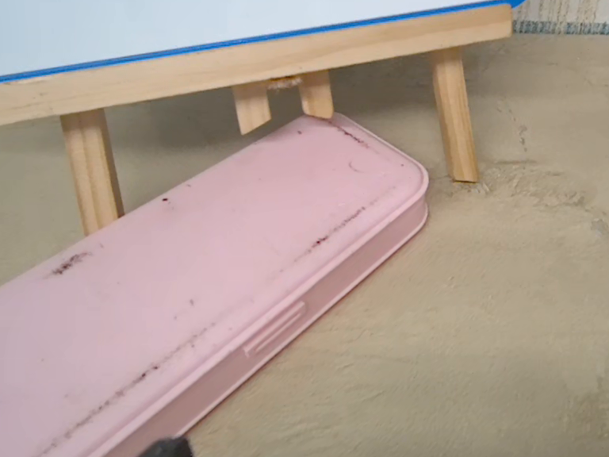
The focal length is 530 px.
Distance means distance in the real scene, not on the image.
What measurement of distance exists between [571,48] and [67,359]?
368 mm

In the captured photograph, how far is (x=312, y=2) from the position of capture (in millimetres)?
239

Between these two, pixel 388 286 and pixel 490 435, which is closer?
pixel 490 435

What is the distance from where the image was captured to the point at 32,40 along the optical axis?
0.791 ft

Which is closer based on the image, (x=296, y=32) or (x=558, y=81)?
(x=296, y=32)

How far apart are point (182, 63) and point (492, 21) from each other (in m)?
0.139

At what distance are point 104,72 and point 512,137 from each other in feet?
0.715

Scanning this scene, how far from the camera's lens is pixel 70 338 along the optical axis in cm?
22.6

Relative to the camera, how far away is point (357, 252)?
239 mm

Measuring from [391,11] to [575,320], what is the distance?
15.7 centimetres

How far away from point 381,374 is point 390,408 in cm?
1.4

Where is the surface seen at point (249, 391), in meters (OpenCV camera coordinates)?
(-0.018, 0.059, 0.232)

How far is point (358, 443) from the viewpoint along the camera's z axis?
0.209m

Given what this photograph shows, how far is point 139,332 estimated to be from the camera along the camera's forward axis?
0.730 ft

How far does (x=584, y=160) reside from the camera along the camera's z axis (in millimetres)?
288

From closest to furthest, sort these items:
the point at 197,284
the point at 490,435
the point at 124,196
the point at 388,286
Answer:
the point at 490,435, the point at 197,284, the point at 388,286, the point at 124,196

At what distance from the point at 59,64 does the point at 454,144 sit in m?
0.179

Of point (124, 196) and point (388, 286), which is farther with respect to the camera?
point (124, 196)

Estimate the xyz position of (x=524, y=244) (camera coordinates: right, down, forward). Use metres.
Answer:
(0.111, 0.008, 0.255)

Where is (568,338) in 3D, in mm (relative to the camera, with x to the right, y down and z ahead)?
(114, 45, 217)

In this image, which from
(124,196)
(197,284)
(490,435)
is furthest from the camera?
(124,196)

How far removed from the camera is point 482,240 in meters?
0.261

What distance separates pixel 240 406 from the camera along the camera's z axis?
228 millimetres
